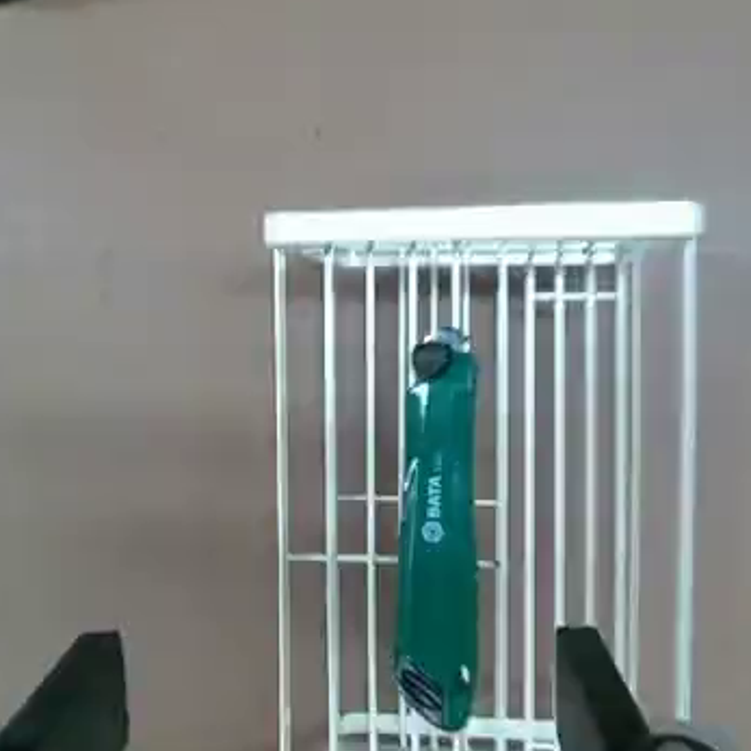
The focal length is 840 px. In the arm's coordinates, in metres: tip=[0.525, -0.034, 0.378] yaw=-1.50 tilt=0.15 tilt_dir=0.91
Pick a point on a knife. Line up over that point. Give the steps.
Knife: pixel (438, 526)
Where the gripper would land: (428, 468)
Error right in the picture ~ 0.004 m
Error up in the picture ~ -0.023 m
Picture right, in the arm's axes = (cos(yaw), sin(yaw)) = (cos(-1.50), sin(-1.50)) = (0.071, -0.997)
Picture up, in the arm's axes = (-sin(yaw), cos(yaw)) = (0.997, 0.071)
Move = error right * picture right + error up * picture up = 0.004 * (0.071, -0.997) + (-0.023) * (0.997, 0.071) = (-0.023, -0.006) m
New position = tip + move = (0.525, -0.034) + (-0.023, -0.006) = (0.502, -0.040) m
Length of the move = sqrt((-0.023)**2 + (-0.006)**2) = 0.024 m
Lined up already (within 0.02 m)? 0.024 >= 0.02, so no
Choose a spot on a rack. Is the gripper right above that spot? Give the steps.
Rack: pixel (481, 224)
Where the gripper would land: (428, 468)
Error right in the picture ~ 0.022 m
Error up in the picture ~ 0.102 m
Picture right, in the arm's axes = (cos(yaw), sin(yaw)) = (cos(-1.50), sin(-1.50)) = (0.071, -0.997)
Picture up, in the arm's axes = (-sin(yaw), cos(yaw)) = (0.997, 0.071)
Move = error right * picture right + error up * picture up = 0.022 * (0.071, -0.997) + 0.102 * (0.997, 0.071) = (0.103, -0.015) m
New position = tip + move = (0.525, -0.034) + (0.103, -0.015) = (0.628, -0.049) m
Length of the move = sqrt(0.103**2 + (-0.015)**2) = 0.104 m
Lined up (within 0.02 m)? 0.104 >= 0.02, so no
